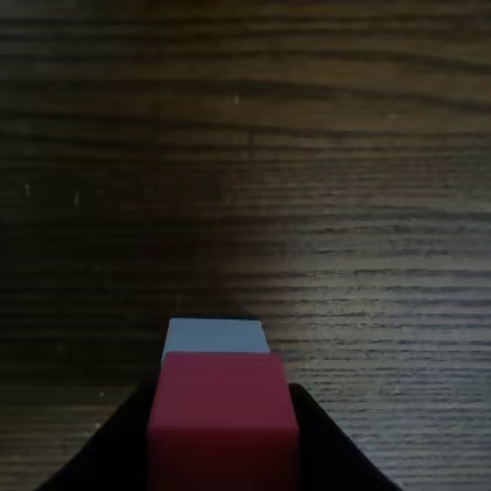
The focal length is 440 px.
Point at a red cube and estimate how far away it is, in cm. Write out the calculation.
Pixel: (221, 424)
Opposite edges: (149, 421), (295, 421)
Apparent span = 295 - 149 = 146 px
Physical span ≈ 2.4 cm
Distance = focal length · physical span / apparent span = 440 · 2.4 / 146 = 7.2 cm
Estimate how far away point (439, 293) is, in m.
0.127
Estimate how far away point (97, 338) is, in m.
0.126
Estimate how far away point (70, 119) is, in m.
0.114
